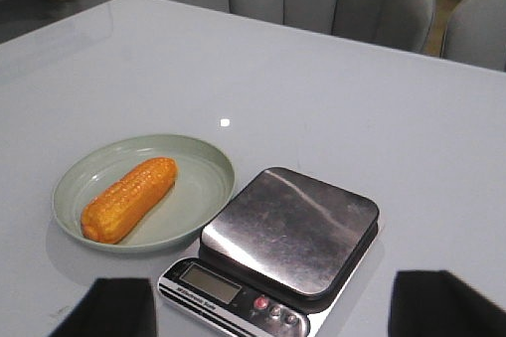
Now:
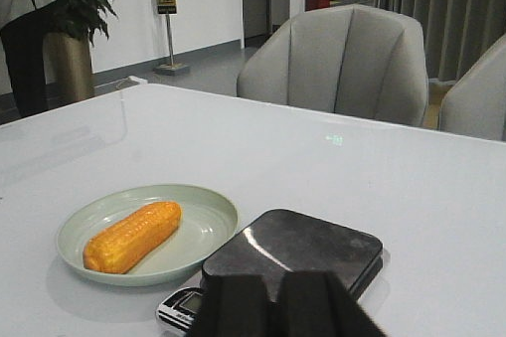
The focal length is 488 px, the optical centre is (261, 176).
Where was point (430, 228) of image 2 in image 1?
[427, 180]
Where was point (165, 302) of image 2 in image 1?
[165, 274]
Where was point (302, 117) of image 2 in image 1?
[299, 41]
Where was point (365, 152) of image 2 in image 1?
[364, 87]
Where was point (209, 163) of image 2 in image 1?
[202, 101]
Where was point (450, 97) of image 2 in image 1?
[458, 14]
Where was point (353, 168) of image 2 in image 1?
[351, 107]
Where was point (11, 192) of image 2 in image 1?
[0, 138]
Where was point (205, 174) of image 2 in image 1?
[199, 115]
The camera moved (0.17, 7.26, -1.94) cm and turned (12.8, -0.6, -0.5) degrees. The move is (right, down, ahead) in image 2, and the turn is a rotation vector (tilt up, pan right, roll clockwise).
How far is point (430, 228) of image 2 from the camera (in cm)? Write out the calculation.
Match in image 1: (427, 180)
Lens distortion: small
Without the rotation = (427, 180) rotated by (-12.8, 0.6, 0.5) degrees = (437, 293)
Disparity in y = 293 - 228 = 65 px
Pixels from centre = 293 - 176 = 117 px
Depth = (focal length × move down - pixels from centre × move ahead) / disparity = (488 × 7.26 - 117 × (-1.94)) / 65 = (3542.88 - (-226.98)) / 65 = 3769.86 / 65 = 58.0 cm
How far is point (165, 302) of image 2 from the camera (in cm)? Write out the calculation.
Match in image 1: (165, 274)
Lens distortion: small
Without the rotation = (165, 274) rotated by (-12.8, 0.6, 0.5) degrees = (162, 394)
Disparity in y = 394 - 302 = 92 px
Pixels from centre = 394 - 176 = 218 px
Depth = (focal length × move down - pixels from centre × move ahead) / disparity = (488 × 7.26 - 218 × (-1.94)) / 92 = (3542.88 - (-422.92)) / 92 = 3965.8 / 92 = 43.1 cm
